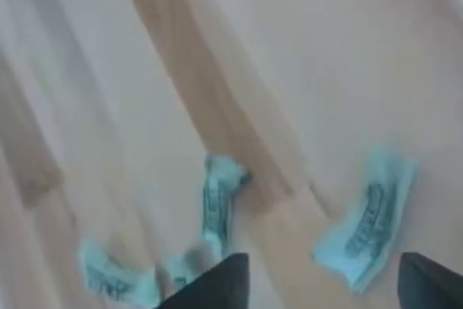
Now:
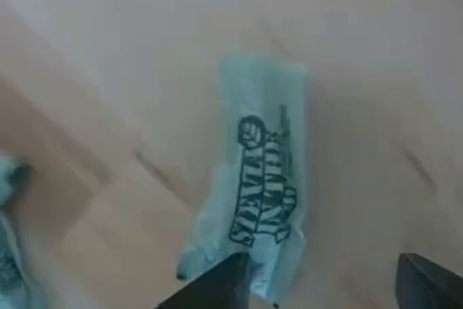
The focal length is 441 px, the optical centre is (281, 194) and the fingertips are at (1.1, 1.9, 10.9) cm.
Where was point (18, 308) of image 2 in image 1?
[222, 248]
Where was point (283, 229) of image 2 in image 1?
[377, 251]
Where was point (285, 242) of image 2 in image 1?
[376, 258]
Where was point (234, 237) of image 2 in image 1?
[348, 249]
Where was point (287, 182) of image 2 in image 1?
[386, 227]
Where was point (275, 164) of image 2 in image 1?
[383, 215]
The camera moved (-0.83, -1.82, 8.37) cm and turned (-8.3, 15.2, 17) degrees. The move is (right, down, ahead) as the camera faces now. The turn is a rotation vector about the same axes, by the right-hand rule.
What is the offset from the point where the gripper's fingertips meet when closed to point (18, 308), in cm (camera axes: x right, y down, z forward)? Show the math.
Match in image 1: (222, 248)
Lens distortion: small
Without the rotation = (222, 248) rotated by (8.3, -15.2, -17) degrees = (109, 220)
Shift in x = 109 - 18 = 91 px
Pixels from centre = 109 - 281 = -172 px
Depth = (focal length × move right - pixels from centre × move ahead) / shift = (441 × (-0.83) - (-172) × 8.37) / 91 = (-366.03 - (-1439.64)) / 91 = 1073.61 / 91 = 11.8 cm
Right of the camera = (x - centre x) × depth / focal length = (18 - 281) × 11.8 / 441 = -7.0 cm
Down from the camera = (y - centre y) × depth / focal length = (308 - 194) × 11.8 / 441 = 3.1 cm
From the fingertips = (right, down, depth) - fingertips = (-7.0, 3.1, 11.8) - (1.1, 1.9, 10.9) = (-8.1, 1.2, 0.9) cm
Between the fingers? no
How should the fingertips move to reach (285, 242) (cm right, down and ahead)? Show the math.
Match in image 1: (376, 258)
Lens distortion: small
Without the rotation = (376, 258) rotated by (8.3, -15.2, -17) degrees = (263, 181)
Shift in y = 181 - 242 = -61 px
Pixels from centre = 181 - 194 = -13 px
Depth = (focal length × move down - pixels from centre × move ahead) / shift = (441 × (-1.82) - (-13) × 8.37) / (-61) = (-802.62 - (-108.81)) / (-61) = -693.81 / (-61) = 11.4 cm
Right of the camera = (x - centre x) × depth / focal length = (285 - 281) × 11.4 / 441 = 0.1 cm
Down from the camera = (y - centre y) × depth / focal length = (242 - 194) × 11.4 / 441 = 1.2 cm
From the fingertips = (right, down, depth) - fingertips = (0.1, 1.2, 11.4) - (1.1, 1.9, 10.9) = (-1.0, -0.7, 0.5) cm
Between the fingers? maybe
